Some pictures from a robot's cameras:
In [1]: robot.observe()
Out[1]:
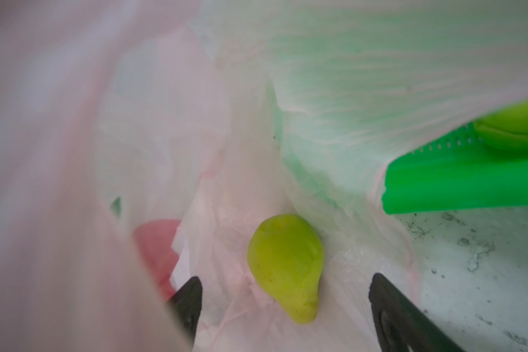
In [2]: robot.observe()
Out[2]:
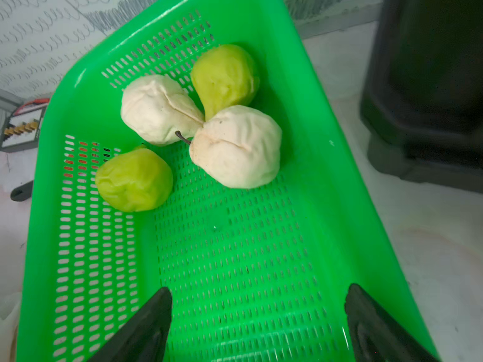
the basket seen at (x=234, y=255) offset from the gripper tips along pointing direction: 9.6 centimetres
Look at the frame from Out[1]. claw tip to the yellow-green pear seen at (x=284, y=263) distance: 7.1 centimetres
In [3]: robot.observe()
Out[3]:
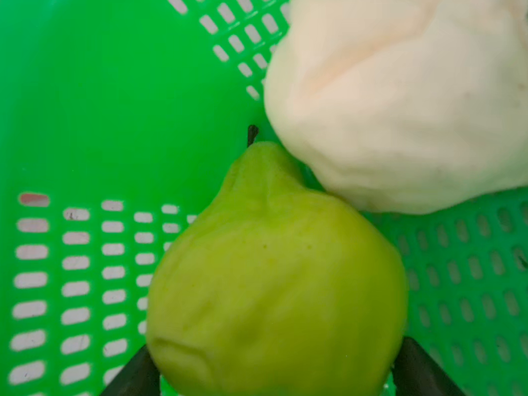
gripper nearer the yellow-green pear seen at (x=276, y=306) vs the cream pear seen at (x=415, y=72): The yellow-green pear
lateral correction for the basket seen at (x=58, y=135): Left
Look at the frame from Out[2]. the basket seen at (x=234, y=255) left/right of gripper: Left
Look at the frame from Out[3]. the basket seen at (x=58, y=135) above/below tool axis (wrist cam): 4.9 centimetres up
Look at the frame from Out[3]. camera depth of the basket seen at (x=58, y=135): 10.6 centimetres
